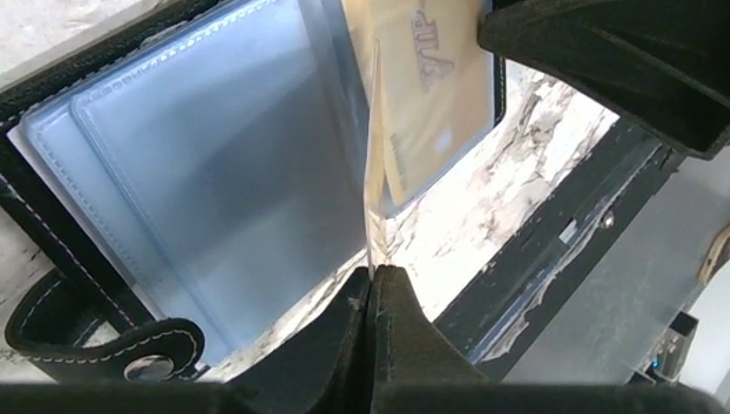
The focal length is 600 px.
Operator: Q: distance between the spot at column 59, row 289 and the spot at column 28, row 257, in cm?
Robot: 1.0 centimetres
Operator: Which is more close to camera, the spot at column 264, row 4 or the spot at column 525, row 317?
A) the spot at column 264, row 4 B) the spot at column 525, row 317
Robot: A)
Operator: Say how far the spot at column 525, row 317 is from the spot at column 318, row 183.
A) 43.4 centimetres B) 23.4 centimetres C) 12.6 centimetres
Robot: B)
Operator: Looking at this photo, what's the depth of the spot at column 233, row 211?
A) 15.5 centimetres B) 3.3 centimetres C) 9.3 centimetres D) 5.6 centimetres
Robot: A)
Operator: Checking: how far is the spot at column 233, row 211 from the spot at column 264, row 4?
A) 5.2 centimetres B) 8.8 centimetres
Robot: A)
